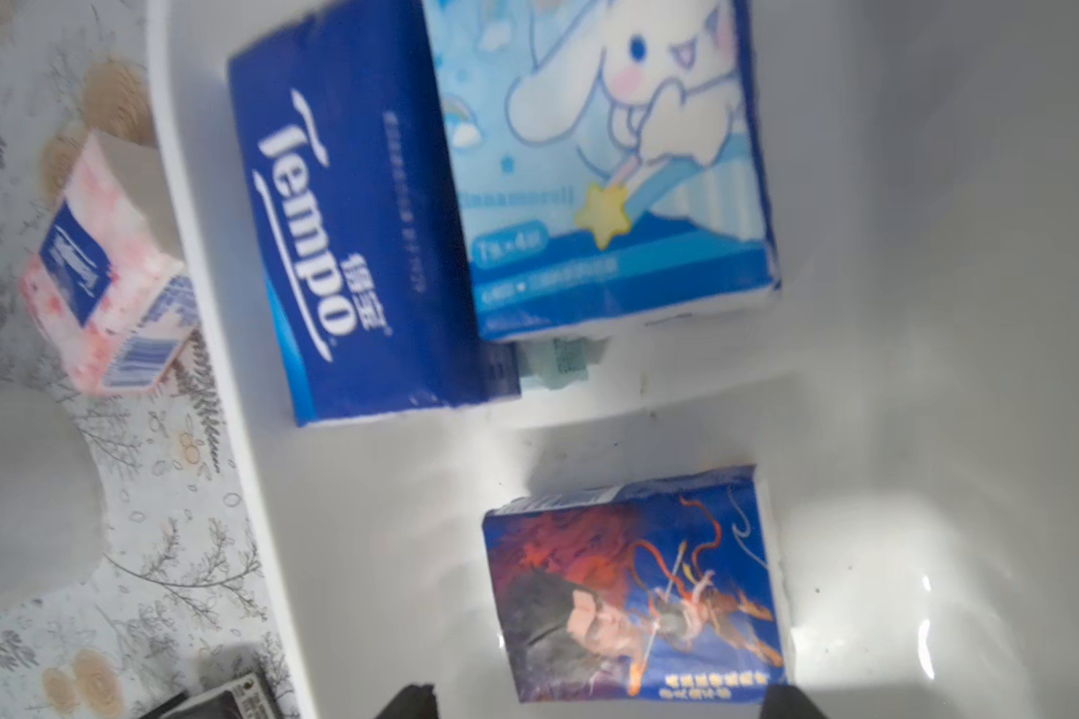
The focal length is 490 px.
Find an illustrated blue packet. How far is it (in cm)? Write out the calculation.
Position in the image: (598, 96)
Opposite edges: (454, 174), (757, 140)
Size in pixels = sqrt((757 - 454)^2 + (174 - 140)^2) = 305 px
Physical size: about 4.9 cm
Distance from the camera = focal length * physical size / size in pixels = 490 * 4.9 / 305 = 7.9 cm
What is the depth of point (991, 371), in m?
0.117
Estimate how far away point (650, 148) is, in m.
0.074
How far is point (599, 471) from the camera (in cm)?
14.9
